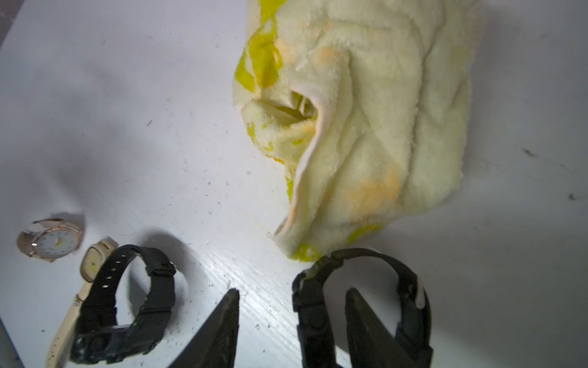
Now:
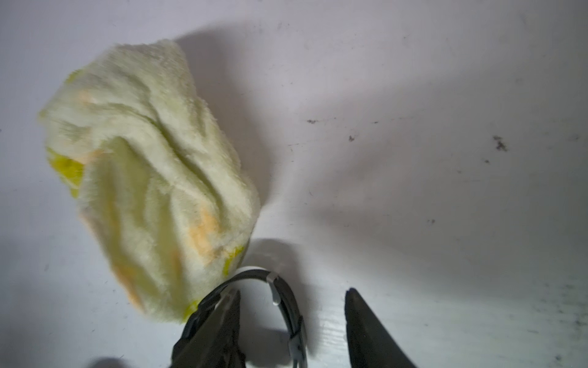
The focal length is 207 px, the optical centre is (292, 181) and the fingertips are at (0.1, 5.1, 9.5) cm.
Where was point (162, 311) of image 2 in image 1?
[293, 239]
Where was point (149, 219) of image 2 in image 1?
[344, 149]
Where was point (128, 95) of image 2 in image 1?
[429, 16]
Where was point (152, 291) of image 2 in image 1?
[302, 216]
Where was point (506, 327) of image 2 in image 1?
out of view
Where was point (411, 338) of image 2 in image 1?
out of view
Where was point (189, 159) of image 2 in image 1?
[418, 116]
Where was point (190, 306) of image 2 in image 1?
[305, 248]
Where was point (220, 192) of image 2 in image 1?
[416, 166]
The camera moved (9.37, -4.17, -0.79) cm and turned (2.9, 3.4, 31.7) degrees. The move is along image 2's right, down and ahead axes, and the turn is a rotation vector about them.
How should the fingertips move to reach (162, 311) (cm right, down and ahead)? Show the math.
Same point in image 1: (293, 239)
Lens distortion: small
Corrected for the turn = (293, 239) rotated by (-2.9, -3.4, -31.7) degrees = (315, 244)
Disparity in x = 315 - 162 = 153 px
Pixels from centre = 315 - 292 = 23 px
Depth = (focal length * move right - pixels from centre * move ahead) / disparity = (207 * 9.37 - 23 * (-0.79)) / 153 = (1939.59 - (-18.17)) / 153 = 1957.76 / 153 = 12.8 cm
Right of the camera: about -8.1 cm
Down from the camera: about 7.5 cm
From the fingertips = (right, down, depth) - fingertips = (-8.1, 7.5, 12.8) - (0.1, 5.1, 9.5) = (-8.2, 2.4, 3.3) cm
Is that point where the fingertips would close? no
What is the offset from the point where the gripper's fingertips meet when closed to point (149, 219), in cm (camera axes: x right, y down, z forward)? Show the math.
Same point in image 1: (344, 149)
Lens distortion: small
Corrected for the turn = (344, 149) rotated by (-2.9, -3.4, -31.7) degrees = (310, 141)
Disparity in x = 310 - 149 = 161 px
Pixels from centre = 310 - 292 = 18 px
Depth = (focal length * move right - pixels from centre * move ahead) / disparity = (207 * 9.37 - 18 * (-0.79)) / 161 = (1939.59 - (-14.22)) / 161 = 1953.81 / 161 = 12.1 cm
Right of the camera: about -8.4 cm
Down from the camera: about 2.0 cm
From the fingertips = (right, down, depth) - fingertips = (-8.4, 2.0, 12.1) - (0.1, 5.1, 9.5) = (-8.5, -3.1, 2.6) cm
Is that point where the fingertips would close? no
